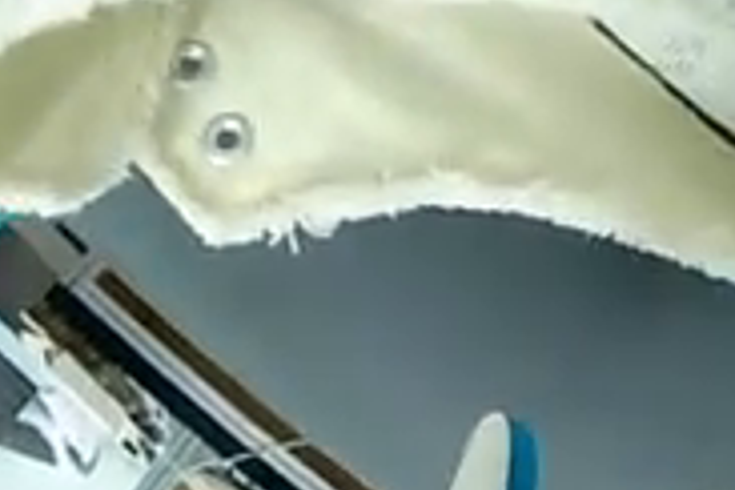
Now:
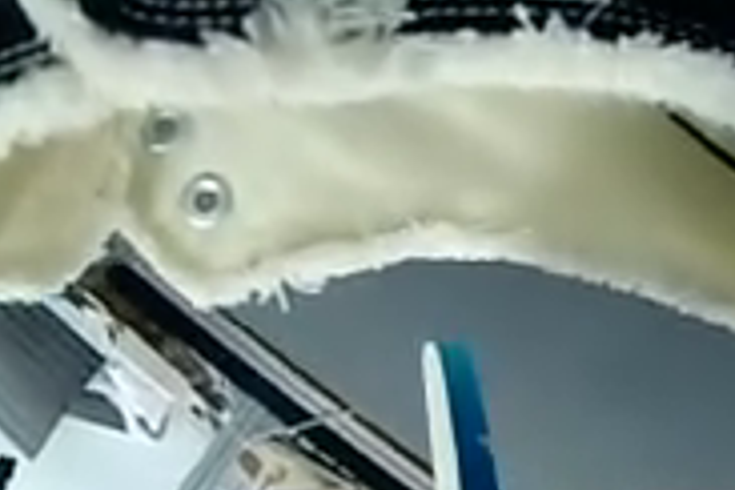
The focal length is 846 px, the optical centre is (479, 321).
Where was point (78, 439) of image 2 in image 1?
[7, 470]
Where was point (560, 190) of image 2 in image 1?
[574, 145]
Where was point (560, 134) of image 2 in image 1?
[577, 94]
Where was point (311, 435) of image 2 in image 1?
[245, 468]
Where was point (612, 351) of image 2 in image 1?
[581, 350]
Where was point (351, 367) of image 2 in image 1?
[301, 384]
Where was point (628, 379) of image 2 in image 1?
[594, 381]
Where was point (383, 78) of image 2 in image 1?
out of view
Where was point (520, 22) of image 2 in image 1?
out of view
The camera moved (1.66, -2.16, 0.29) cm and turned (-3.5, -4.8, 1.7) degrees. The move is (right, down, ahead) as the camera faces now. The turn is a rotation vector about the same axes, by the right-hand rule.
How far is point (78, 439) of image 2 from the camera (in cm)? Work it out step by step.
Match in image 1: (7, 470)
Lens distortion: too large to triangulate
Depth by eye ~ 295.2 cm
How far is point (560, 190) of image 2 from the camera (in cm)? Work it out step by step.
Match in image 1: (574, 145)
Lens distortion: small
Corrected for the turn = (574, 145) rotated by (3.5, 4.8, -1.7) degrees = (642, 84)
Parallax in y = 84 - 190 = -106 px
Pixels from centre = 84 - 321 = -237 px
Depth = (focal length * move down - pixels from centre * move ahead) / parallax = (846 * (-2.16) - (-237) * 0.29) / (-106) = (-1827.36 - (-68.73)) / (-106) = -1758.63 / (-106) = 16.6 cm
